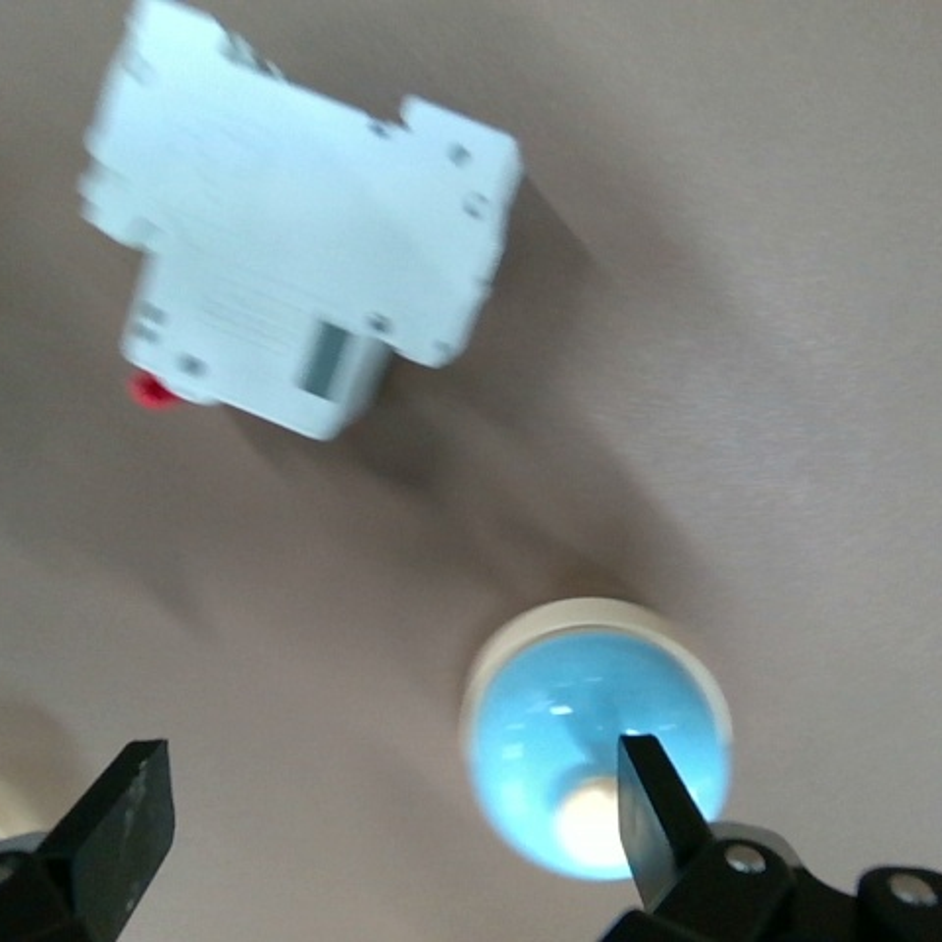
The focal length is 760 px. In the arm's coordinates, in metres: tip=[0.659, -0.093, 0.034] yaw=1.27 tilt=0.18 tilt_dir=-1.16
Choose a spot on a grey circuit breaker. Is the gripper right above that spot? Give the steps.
Grey circuit breaker: pixel (303, 248)
Where the gripper would land: (420, 669)
Error right in the image ≈ -0.015 m
Error up in the image ≈ 0.104 m
Image right, in the arm's axes = (cos(yaw), sin(yaw)) = (cos(1.27), sin(1.27)) = (0.296, 0.955)
Image up, in the arm's axes = (-sin(yaw), cos(yaw)) = (-0.955, 0.296)
Move = error right × image right + error up × image up = -0.015 × (0.296, 0.955) + 0.104 × (-0.955, 0.296) = (-0.104, 0.016) m
Goal = tip + move = (0.659, -0.093) + (-0.104, 0.016) = (0.555, -0.077) m
Length of the move = √((-0.104)² + 0.016²) = 0.105 m
Lined up (within 0.02 m)? 0.105 ≥ 0.02, so no
